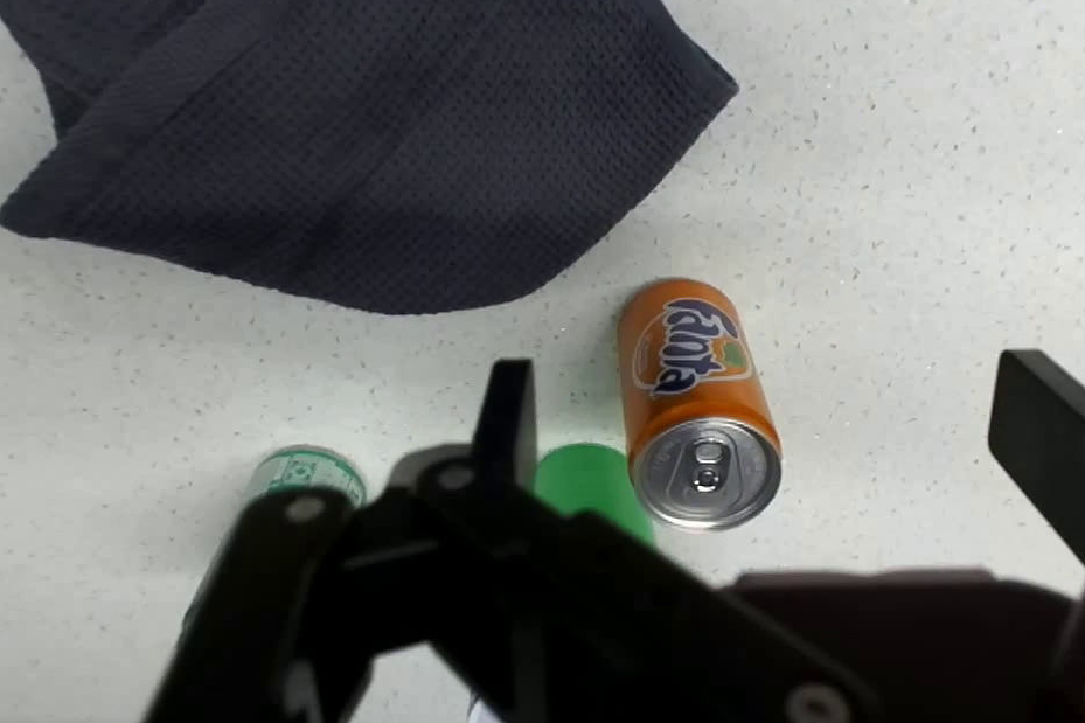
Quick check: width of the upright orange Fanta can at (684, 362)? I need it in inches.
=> 2.0
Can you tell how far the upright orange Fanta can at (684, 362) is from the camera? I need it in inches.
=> 12.9
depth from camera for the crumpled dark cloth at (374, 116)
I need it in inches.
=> 11.8
